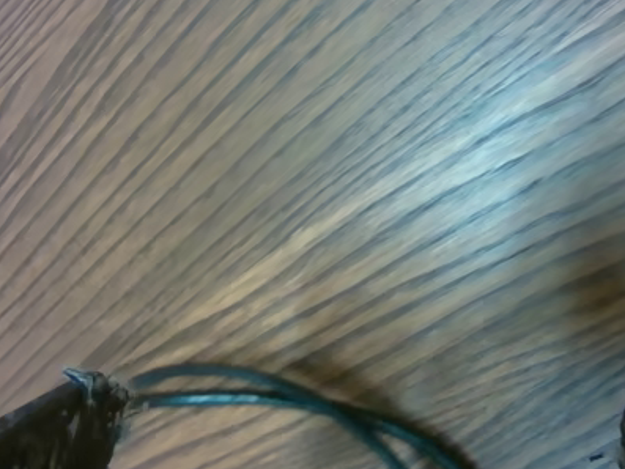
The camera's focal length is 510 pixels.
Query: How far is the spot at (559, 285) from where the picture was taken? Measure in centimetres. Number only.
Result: 12.8
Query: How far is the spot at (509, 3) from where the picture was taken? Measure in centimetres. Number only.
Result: 13.0
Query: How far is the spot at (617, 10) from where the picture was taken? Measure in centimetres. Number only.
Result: 11.8
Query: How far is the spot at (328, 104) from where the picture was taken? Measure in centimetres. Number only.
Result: 15.6
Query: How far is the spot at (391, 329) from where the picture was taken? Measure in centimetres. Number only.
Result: 15.0
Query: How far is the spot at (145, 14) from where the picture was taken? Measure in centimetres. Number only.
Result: 18.7
